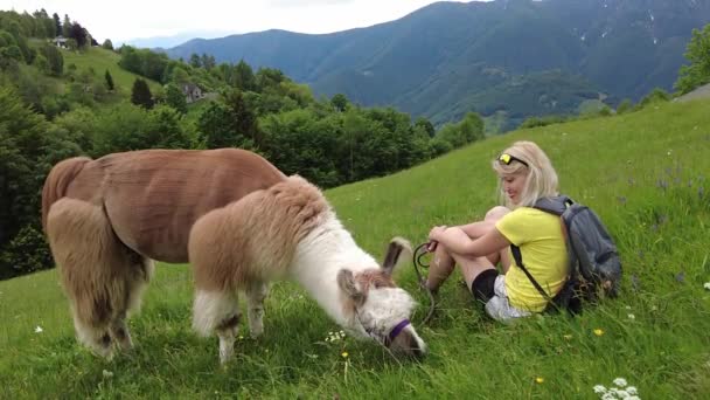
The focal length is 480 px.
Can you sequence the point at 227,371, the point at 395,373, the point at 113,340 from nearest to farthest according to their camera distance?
the point at 395,373 < the point at 227,371 < the point at 113,340

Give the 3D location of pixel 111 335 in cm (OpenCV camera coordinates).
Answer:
(-239, 132, 472)

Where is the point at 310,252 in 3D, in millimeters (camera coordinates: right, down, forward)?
(-345, 398, 3693)

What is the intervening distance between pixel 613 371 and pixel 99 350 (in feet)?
14.3

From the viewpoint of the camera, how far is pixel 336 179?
6588 cm

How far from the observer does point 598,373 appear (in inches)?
89.6

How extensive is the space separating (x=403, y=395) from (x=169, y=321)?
360 cm

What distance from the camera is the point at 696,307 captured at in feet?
8.84

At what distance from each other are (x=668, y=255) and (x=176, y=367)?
3.98 metres

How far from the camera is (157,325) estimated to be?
5.27 metres

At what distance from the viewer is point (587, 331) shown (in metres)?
2.76

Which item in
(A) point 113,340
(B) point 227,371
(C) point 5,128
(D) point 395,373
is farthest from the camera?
(C) point 5,128

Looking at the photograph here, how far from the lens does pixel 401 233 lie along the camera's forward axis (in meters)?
7.95

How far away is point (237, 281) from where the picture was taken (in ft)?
12.8

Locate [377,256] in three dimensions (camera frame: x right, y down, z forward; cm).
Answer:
(33, 81, 691)

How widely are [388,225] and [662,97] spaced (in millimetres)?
68536

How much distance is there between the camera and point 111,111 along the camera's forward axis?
2260 inches

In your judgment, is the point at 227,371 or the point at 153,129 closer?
the point at 227,371

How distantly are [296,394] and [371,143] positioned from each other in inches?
2738

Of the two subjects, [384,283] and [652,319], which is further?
[384,283]

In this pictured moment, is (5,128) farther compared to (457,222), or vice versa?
(5,128)

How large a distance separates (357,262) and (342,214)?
10.00 meters

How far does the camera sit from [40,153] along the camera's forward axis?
48594mm
